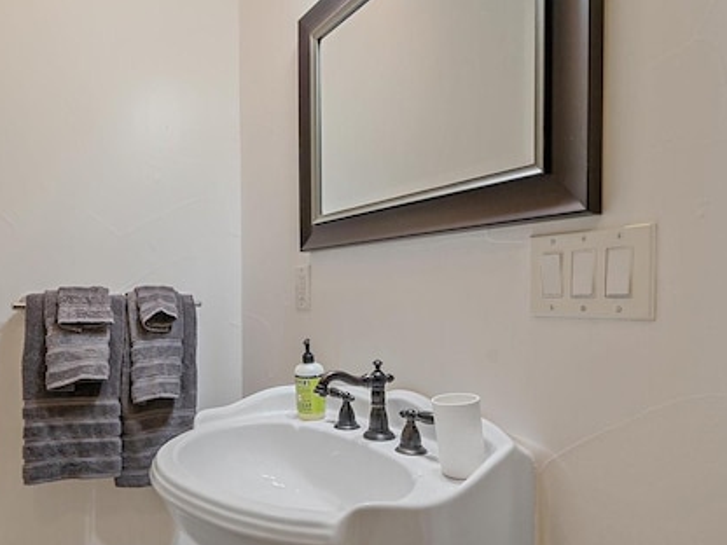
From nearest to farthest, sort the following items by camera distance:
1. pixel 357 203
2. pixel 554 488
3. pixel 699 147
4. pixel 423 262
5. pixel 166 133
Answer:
pixel 699 147 < pixel 554 488 < pixel 423 262 < pixel 357 203 < pixel 166 133

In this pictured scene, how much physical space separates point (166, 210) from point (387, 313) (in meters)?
0.85

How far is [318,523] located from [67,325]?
955mm

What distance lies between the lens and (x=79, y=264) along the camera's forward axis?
1323mm

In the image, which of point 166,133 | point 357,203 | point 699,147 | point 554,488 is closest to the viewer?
point 699,147

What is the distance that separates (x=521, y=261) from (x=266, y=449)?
668 millimetres

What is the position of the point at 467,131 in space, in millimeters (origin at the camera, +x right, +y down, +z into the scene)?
(171, -241, 907)

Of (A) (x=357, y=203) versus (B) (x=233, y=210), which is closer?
(A) (x=357, y=203)

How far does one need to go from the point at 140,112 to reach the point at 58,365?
2.64 feet

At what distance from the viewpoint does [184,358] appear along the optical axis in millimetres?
1369

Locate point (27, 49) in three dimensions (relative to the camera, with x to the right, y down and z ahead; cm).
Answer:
(-95, -63, 128)

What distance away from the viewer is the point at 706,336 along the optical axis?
24.2 inches

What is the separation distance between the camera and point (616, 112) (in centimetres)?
71

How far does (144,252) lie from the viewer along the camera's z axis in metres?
1.44

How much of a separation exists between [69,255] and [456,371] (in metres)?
1.12

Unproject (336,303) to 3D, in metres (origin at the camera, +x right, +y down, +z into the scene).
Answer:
(-0.07, 0.08, 1.20)

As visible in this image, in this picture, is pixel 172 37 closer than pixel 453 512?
No

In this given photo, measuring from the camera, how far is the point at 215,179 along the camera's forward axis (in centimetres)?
160

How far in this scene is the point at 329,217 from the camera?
120 centimetres

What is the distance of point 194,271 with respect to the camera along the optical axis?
1.53 m

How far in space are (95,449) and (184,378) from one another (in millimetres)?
305

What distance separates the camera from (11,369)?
1.21 metres

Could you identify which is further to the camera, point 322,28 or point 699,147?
point 322,28
